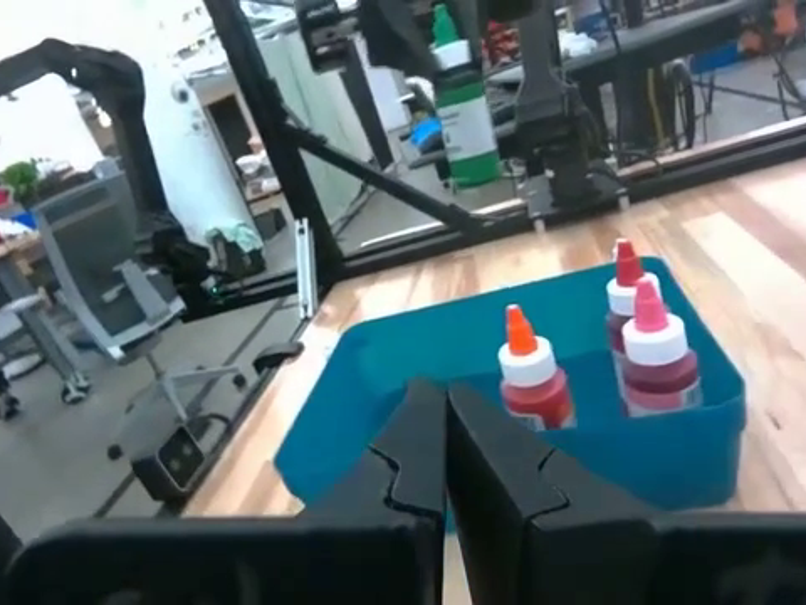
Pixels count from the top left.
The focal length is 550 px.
Keeping the orange-tipped bottle at (534,389) where it is, which way must the red bottle at (662,385) be moved to reach it, right or left?
(A) right (B) left
(B)
Using the red bottle at (662,385) as the anchor, which vertical direction in the image is the green bottle at (464,115)? Select up or down.
(A) down (B) up
(B)
Seen in the photo, is the red bottle at (662,385) positioned left or right of the green bottle at (464,115)?
(A) left (B) right
(B)
if the fingers only open to 0.045 meters, is the orange-tipped bottle at (534,389) too wide for them?
(A) Yes (B) No
(B)
Ignoring left and right, is the orange-tipped bottle at (534,389) up or down from the green bottle at (464,115) in the picture?
(A) up (B) down
(B)
Thinking about the red bottle at (662,385), would the green bottle at (464,115) need to go farther away from the camera or closer to the camera to end up in the same spot?
(A) closer (B) farther
(A)
